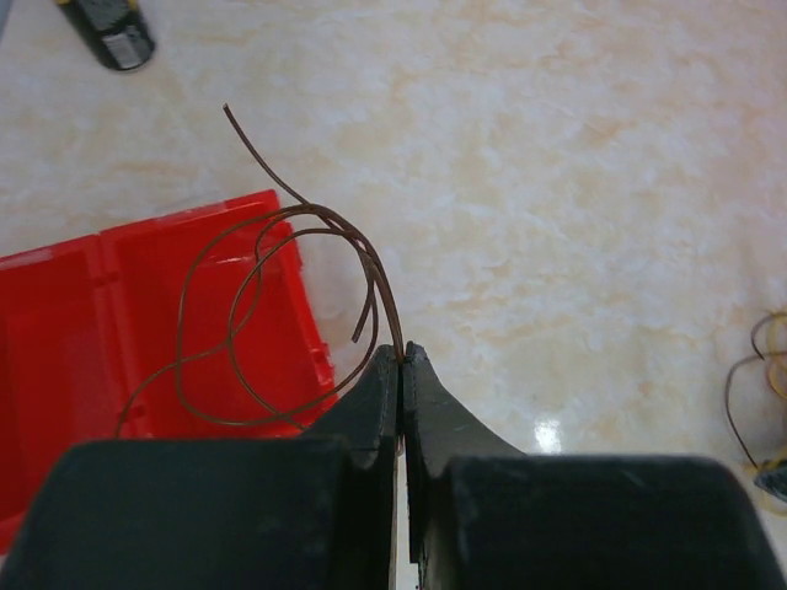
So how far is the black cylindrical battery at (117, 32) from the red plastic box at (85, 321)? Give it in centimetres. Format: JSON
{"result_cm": 23.8}

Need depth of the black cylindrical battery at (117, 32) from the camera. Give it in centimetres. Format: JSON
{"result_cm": 39.1}

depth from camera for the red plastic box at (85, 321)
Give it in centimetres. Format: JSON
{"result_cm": 37.1}

